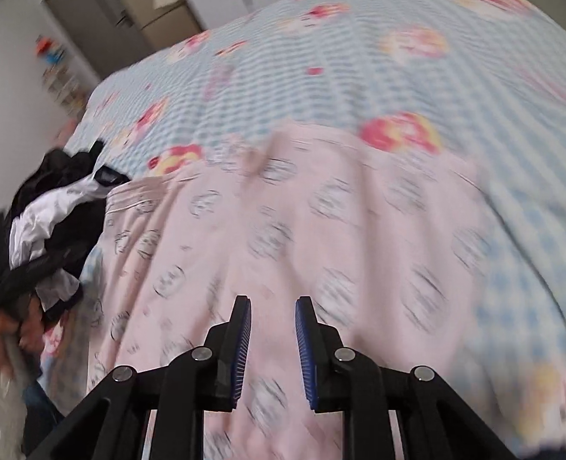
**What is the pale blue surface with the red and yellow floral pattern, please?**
It looks like a patterned bed sheet or cover.

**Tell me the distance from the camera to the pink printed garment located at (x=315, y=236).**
242 mm

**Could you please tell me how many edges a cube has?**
Twelve edges

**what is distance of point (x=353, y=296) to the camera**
194 mm

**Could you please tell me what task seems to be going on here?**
Someone seems to be handling or folding clothing on a bed.

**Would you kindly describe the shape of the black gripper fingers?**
They are roughly L-shaped, with narrow upright tips and wider angled bases.

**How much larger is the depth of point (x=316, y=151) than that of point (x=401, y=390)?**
248 mm

